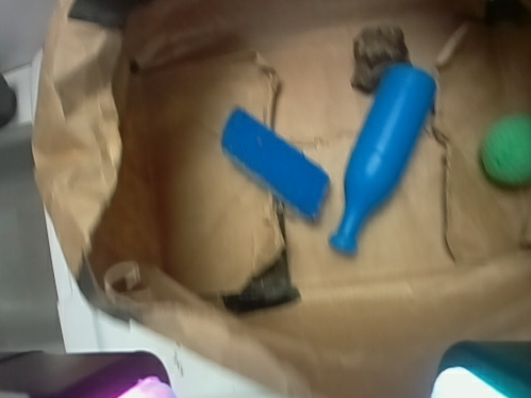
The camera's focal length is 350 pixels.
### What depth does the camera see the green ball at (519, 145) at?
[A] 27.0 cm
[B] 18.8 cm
B

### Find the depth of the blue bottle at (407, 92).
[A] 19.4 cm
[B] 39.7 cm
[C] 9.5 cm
A

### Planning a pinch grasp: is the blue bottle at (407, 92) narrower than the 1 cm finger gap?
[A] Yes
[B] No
B

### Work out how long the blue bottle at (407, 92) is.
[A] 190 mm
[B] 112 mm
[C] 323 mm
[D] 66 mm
B

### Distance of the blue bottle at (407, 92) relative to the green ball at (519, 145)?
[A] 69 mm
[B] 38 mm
A

